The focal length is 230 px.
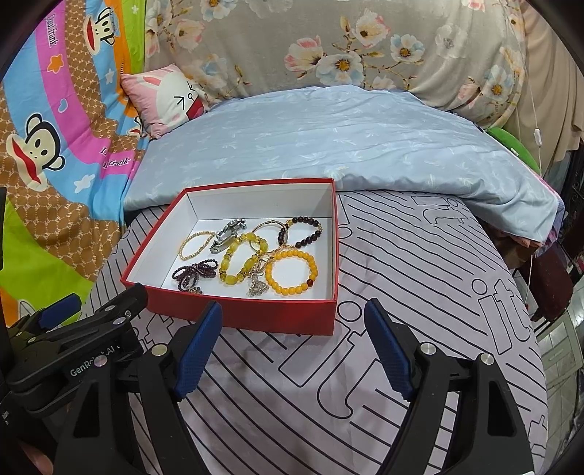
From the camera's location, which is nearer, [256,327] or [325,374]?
[325,374]

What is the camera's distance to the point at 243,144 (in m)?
0.487

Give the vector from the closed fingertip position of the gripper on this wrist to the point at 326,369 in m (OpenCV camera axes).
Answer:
(0.029, 0.075, 0.054)

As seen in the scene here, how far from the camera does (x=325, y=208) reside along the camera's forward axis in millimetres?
316

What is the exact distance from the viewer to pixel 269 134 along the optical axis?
0.518 m

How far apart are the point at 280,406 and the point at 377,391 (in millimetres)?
86

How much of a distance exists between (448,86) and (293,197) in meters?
1.059

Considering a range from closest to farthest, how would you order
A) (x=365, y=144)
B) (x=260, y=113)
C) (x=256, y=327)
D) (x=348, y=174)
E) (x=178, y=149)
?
(x=256, y=327) < (x=348, y=174) < (x=365, y=144) < (x=178, y=149) < (x=260, y=113)

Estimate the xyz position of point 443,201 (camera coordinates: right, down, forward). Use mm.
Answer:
(272, -81, 340)

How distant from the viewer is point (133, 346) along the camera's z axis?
82 mm

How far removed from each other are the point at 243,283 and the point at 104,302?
23.2 centimetres

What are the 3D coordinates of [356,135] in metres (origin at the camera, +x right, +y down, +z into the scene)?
(0.151, -0.265, 0.480)

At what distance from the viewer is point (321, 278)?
25.3cm

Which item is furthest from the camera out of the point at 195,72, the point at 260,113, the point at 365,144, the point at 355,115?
the point at 195,72

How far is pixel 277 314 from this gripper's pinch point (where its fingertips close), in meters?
0.057

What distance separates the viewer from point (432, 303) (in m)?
0.210

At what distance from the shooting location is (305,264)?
271 millimetres

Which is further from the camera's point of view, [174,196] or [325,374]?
[174,196]

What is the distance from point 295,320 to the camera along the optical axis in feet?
0.611

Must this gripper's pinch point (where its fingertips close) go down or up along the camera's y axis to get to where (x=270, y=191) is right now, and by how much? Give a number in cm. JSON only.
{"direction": "up", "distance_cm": 11.2}

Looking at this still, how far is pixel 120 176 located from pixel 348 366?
603mm

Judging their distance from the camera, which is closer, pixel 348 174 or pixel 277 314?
pixel 277 314

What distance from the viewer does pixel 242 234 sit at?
12.09 inches

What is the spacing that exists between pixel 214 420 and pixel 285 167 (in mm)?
379

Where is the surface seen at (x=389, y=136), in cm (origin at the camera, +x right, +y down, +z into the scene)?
(23.4, -26.6, 47.0)

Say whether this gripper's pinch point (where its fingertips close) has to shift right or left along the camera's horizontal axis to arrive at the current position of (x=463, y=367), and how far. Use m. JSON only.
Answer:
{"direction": "right", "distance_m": 0.066}

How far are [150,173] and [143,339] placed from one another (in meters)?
0.411
